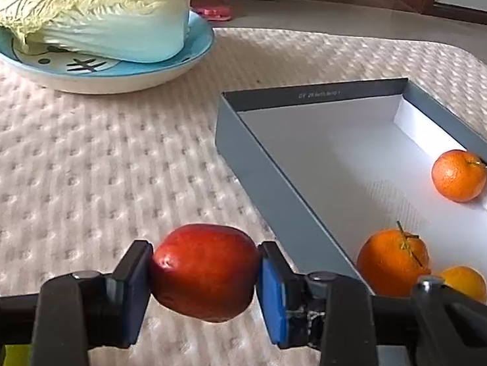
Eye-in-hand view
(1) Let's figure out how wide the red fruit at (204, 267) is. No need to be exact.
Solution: 3 cm
